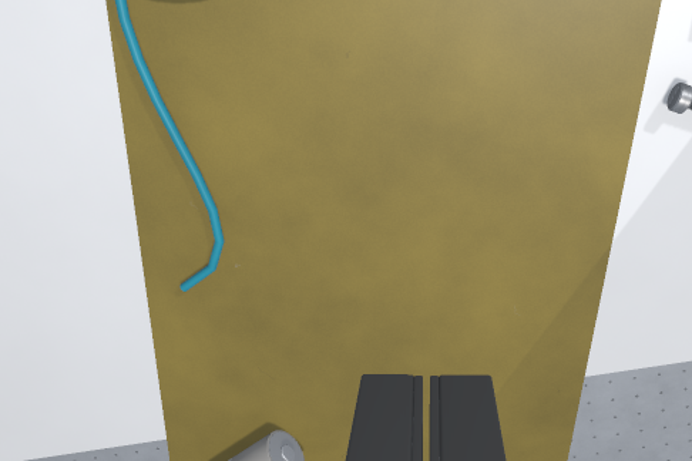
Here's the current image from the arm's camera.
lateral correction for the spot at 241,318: left
